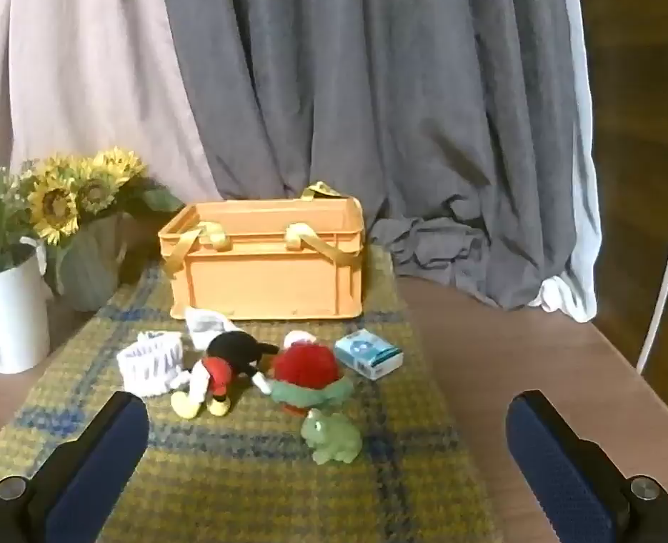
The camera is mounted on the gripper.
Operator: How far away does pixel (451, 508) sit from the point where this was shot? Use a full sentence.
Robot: Seen from the camera, pixel (451, 508) lies at a depth of 0.335 metres.
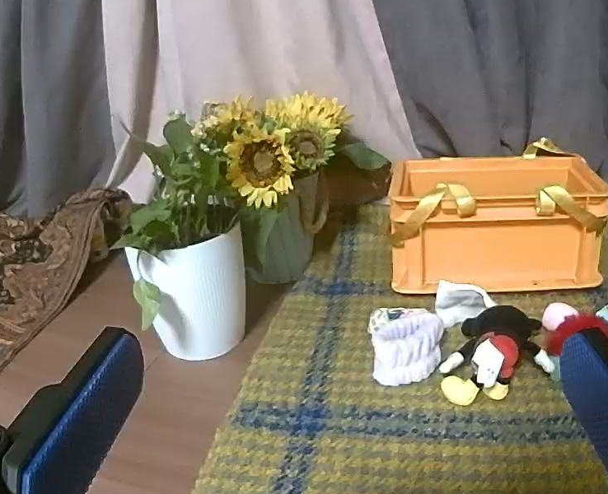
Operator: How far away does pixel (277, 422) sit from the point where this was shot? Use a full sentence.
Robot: Seen from the camera, pixel (277, 422) lies at a depth of 0.473 metres.
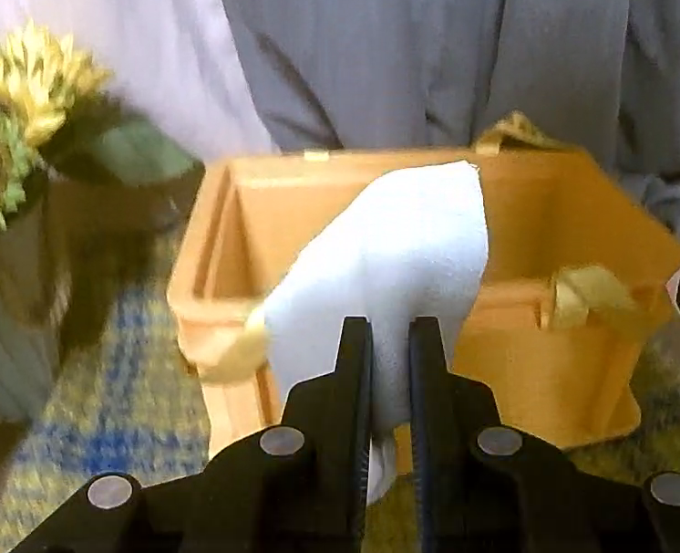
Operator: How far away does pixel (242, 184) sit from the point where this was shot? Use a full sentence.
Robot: Seen from the camera, pixel (242, 184) lies at a depth of 0.407 metres.
